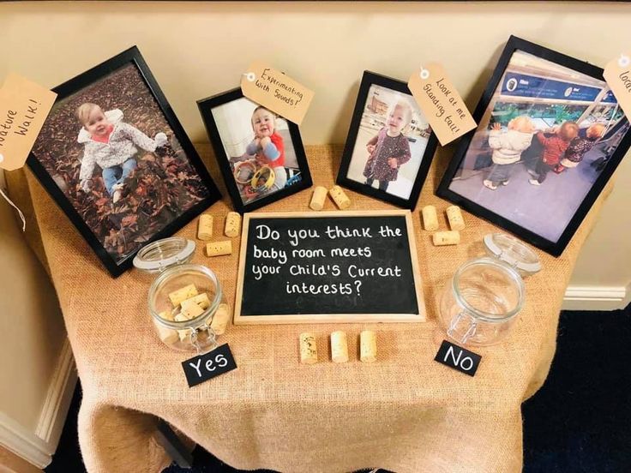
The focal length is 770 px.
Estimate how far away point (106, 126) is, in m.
1.024
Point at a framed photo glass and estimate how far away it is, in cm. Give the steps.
Pixel: (120, 159)
Edge pixels: (91, 68), (146, 243)
Size in pixels = √((146 - 91)² + (243 - 68)²) = 183 px
True size ≈ 24.9 cm
Distance = focal length · true size / size in pixels = 770 · 24.9 / 183 = 104.8 cm
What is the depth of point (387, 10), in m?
1.041
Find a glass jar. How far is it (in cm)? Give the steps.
Pixel: (175, 281)
Edge pixels: (159, 240), (205, 350)
Size in pixels = √((205 - 159)² + (350 - 240)²) = 119 px
True size ≈ 16.1 cm
Distance = focal length · true size / size in pixels = 770 · 16.1 / 119 = 104.2 cm
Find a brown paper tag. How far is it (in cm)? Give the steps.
Pixel: (441, 103)
Edge pixels: (421, 68), (459, 135)
Size in pixels = √((459 - 421)² + (135 - 68)²) = 77 px
True size ≈ 10.4 cm
Distance = focal length · true size / size in pixels = 770 · 10.4 / 77 = 104.0 cm
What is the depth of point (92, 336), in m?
1.025
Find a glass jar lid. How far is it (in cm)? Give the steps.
Pixel: (164, 254)
Edge pixels: (134, 263), (194, 245)
Size in pixels = √((194 - 134)² + (263 - 245)²) = 63 px
True size ≈ 8.9 cm
Distance = focal length · true size / size in pixels = 770 · 8.9 / 63 = 108.8 cm
